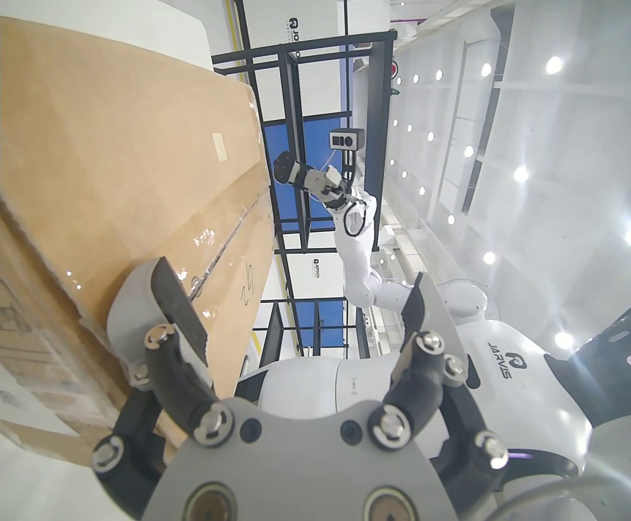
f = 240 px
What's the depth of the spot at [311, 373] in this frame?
Roughly 0.552 m.
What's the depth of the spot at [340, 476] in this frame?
Roughly 0.048 m.
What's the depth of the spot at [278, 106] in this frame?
Roughly 2.579 m.
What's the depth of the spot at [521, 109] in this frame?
Roughly 3.153 m.
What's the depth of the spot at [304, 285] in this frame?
Roughly 3.875 m.
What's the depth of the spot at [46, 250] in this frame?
Roughly 0.061 m.
